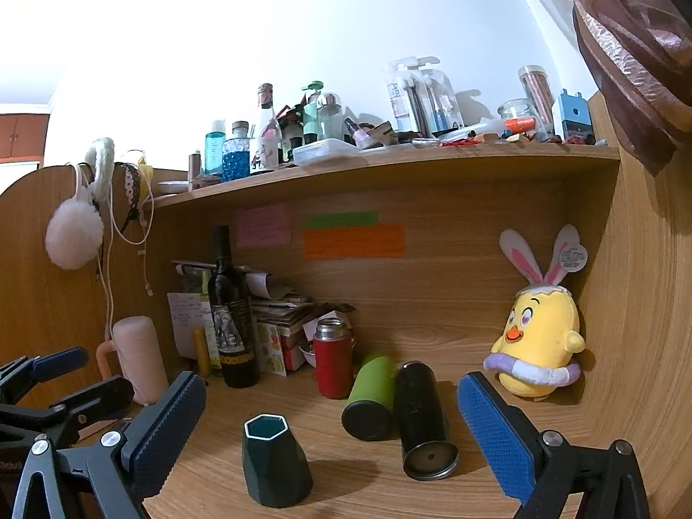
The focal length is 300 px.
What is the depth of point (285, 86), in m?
0.57
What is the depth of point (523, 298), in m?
0.40
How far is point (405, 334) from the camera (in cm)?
57.6
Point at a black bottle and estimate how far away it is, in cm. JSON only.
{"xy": [228, 292], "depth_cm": 48.7}
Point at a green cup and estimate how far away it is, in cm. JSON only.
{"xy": [367, 416], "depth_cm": 34.9}
